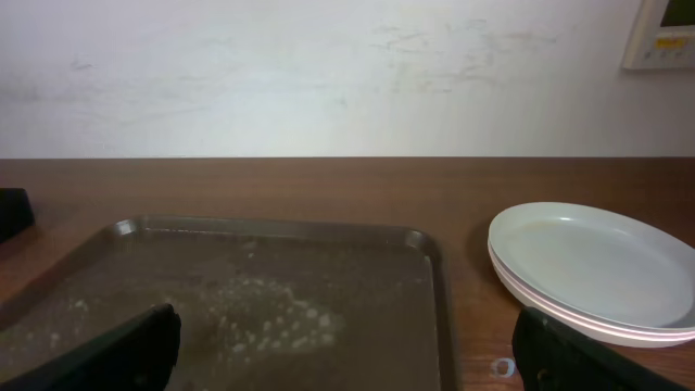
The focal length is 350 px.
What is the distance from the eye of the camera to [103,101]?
0.633 m

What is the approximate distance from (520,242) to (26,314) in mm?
505

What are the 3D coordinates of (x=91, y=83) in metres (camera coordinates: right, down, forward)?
(-0.448, -0.197, 0.618)

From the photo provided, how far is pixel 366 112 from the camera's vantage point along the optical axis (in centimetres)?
59.3

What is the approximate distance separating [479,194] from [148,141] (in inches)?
23.45

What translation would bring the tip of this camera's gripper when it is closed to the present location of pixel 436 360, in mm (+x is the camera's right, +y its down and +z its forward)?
(71, 94, 177)

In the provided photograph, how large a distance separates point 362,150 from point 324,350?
0.402 metres

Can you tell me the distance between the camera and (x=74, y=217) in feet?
1.626

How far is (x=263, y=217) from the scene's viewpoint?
0.470 meters

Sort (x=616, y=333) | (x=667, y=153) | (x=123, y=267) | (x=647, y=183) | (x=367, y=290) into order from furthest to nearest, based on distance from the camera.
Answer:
1. (x=667, y=153)
2. (x=647, y=183)
3. (x=123, y=267)
4. (x=367, y=290)
5. (x=616, y=333)

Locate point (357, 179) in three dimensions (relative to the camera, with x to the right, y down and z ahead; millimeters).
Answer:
(21, -23, 556)

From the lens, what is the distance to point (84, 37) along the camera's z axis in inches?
22.90

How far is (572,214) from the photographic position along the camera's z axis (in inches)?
15.94

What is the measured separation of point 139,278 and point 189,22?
0.405 metres

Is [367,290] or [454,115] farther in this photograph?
[454,115]

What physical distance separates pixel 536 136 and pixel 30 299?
0.706m

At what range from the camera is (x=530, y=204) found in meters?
0.410

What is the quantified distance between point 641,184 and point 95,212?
2.596 ft

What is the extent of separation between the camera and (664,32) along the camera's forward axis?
479mm

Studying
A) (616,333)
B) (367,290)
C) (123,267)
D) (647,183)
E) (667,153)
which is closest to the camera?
(616,333)

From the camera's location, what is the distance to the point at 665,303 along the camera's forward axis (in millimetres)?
306

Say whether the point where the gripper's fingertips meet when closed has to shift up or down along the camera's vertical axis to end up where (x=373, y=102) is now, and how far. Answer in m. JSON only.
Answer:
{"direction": "up", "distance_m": 0.186}

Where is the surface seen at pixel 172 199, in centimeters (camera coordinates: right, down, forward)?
(-25.8, 0.8, 52.7)

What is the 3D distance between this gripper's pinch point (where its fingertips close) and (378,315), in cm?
23.3

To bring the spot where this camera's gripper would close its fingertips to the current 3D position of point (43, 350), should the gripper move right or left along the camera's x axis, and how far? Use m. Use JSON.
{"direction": "left", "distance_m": 0.255}

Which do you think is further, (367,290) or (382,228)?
(382,228)

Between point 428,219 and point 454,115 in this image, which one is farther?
point 454,115
